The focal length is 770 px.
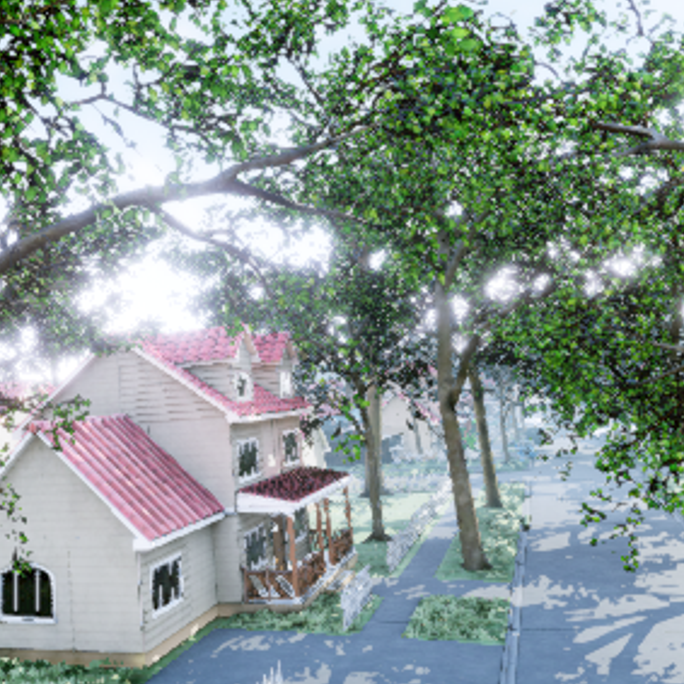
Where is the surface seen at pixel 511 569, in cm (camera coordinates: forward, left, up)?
(3081, -608, -844)

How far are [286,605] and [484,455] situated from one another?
23.0 m

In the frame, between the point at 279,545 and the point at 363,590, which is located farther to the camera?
the point at 279,545

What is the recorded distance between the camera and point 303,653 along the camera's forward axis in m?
21.4

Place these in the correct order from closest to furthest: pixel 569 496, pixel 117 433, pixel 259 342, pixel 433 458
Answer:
pixel 117 433, pixel 259 342, pixel 569 496, pixel 433 458

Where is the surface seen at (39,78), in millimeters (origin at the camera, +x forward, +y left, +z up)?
(7886, 3306, 2866)

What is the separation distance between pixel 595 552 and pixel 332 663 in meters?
15.8

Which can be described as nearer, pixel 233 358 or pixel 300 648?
pixel 300 648

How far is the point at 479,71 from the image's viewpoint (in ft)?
33.0

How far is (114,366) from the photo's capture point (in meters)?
26.8

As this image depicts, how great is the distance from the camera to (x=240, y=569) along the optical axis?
2542cm

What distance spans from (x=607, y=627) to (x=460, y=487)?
8304 millimetres

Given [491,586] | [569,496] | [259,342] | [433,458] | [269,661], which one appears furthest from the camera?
[433,458]

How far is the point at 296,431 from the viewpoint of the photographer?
1294 inches

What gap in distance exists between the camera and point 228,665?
20.5 m

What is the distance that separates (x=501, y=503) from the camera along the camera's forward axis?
45616mm

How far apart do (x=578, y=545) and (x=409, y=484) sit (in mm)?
25561

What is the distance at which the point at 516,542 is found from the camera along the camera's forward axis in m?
35.5

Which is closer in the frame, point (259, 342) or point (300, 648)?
point (300, 648)

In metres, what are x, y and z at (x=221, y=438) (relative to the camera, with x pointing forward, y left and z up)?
(25.75, 4.18, -3.18)

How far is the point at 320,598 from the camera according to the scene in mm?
26388

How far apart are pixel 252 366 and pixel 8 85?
23.5 meters

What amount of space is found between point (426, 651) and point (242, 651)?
4.93 m
